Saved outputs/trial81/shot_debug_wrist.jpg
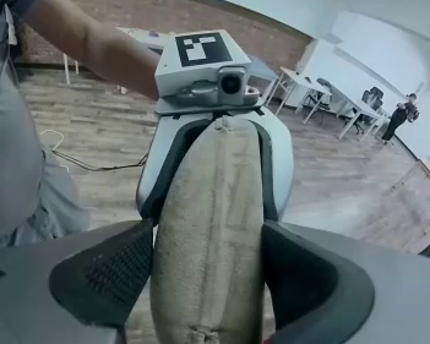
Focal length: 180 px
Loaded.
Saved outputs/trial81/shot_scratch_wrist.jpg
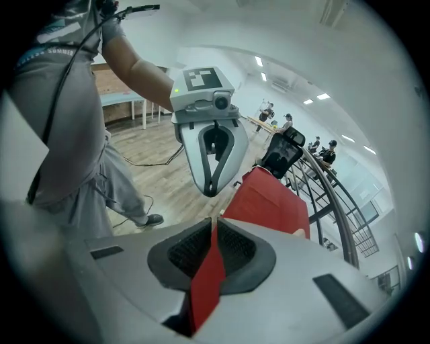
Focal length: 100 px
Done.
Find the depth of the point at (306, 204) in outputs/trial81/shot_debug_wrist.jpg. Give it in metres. 2.22
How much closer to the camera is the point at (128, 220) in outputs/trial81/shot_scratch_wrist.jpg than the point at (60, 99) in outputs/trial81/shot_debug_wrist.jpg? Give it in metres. 1.00
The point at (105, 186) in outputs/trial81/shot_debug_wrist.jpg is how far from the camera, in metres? 1.55
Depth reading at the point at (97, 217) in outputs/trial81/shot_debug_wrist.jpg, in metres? 1.38
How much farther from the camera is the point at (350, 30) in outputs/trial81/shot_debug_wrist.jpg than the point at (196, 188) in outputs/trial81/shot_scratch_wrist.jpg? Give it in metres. 1.06
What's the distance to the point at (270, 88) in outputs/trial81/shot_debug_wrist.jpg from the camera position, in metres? 2.65
